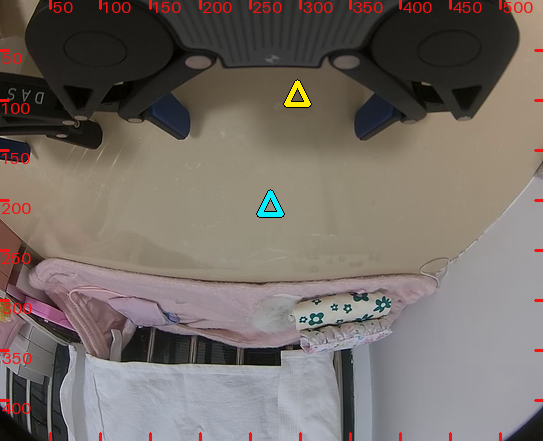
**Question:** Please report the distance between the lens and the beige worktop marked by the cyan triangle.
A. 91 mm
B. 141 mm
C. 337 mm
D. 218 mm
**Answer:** D.

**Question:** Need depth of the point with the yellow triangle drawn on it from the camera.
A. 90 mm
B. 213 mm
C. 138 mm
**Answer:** C.

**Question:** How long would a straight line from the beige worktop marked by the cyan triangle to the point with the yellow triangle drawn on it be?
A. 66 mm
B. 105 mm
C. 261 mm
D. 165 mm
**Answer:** B.

